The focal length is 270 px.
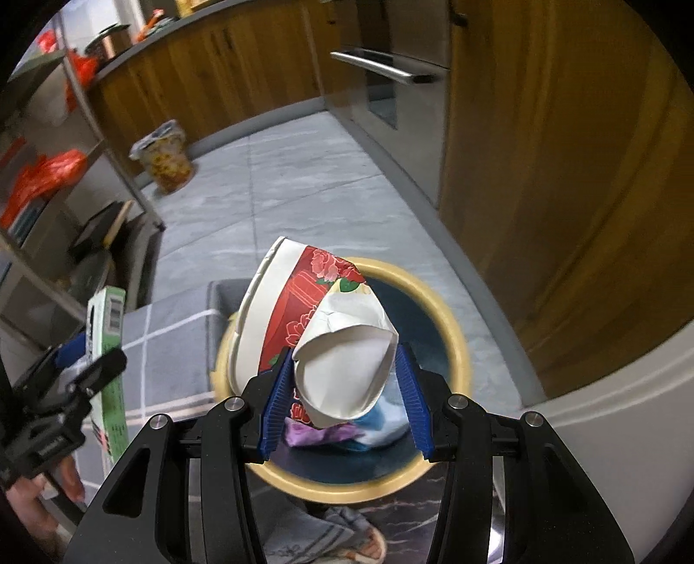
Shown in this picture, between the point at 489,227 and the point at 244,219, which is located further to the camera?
the point at 244,219

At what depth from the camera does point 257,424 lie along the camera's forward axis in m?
0.070

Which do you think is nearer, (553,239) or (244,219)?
(553,239)

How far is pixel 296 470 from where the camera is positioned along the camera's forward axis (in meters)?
0.215

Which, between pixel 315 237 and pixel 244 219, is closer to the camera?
pixel 315 237

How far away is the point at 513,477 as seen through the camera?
52 mm

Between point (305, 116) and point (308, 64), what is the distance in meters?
0.308

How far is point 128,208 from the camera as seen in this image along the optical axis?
616 millimetres

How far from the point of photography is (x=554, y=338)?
28.4 cm

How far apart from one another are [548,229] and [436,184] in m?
0.288

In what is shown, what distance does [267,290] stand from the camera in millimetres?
128

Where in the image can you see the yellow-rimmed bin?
[451,343]

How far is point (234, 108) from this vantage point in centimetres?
102.0

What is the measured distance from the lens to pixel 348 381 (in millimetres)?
107

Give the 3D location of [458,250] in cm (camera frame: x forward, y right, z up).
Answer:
(52.1, 23.0, 7.6)

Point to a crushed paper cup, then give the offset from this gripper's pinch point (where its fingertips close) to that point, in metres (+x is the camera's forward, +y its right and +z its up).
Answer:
(330, 339), offset (-0.022, -0.008, 0.016)

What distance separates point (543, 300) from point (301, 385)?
1.127 feet

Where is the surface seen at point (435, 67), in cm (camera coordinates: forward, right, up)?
(30.3, 14.1, 35.2)

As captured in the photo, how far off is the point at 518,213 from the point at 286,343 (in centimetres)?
33.4
